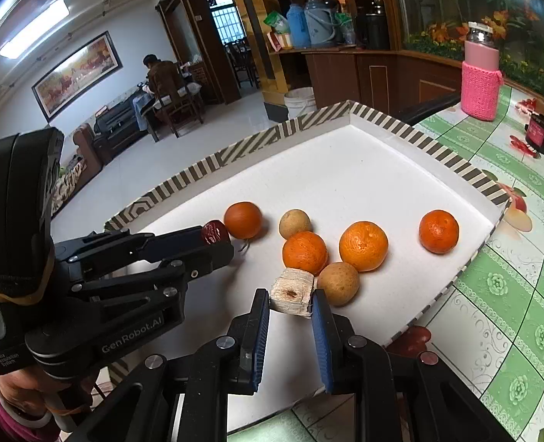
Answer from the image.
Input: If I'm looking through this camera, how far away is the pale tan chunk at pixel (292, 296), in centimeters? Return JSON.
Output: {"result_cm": 10.9}
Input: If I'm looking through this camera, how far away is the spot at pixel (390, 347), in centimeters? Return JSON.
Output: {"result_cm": 11.9}
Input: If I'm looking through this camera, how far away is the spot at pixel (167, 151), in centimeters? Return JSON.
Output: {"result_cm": 260.4}
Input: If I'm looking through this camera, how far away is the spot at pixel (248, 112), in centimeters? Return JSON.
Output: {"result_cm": 269.5}
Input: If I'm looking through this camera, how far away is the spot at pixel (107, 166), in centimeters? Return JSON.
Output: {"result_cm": 333.2}
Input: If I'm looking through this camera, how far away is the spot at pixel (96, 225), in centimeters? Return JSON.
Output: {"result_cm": 198.1}
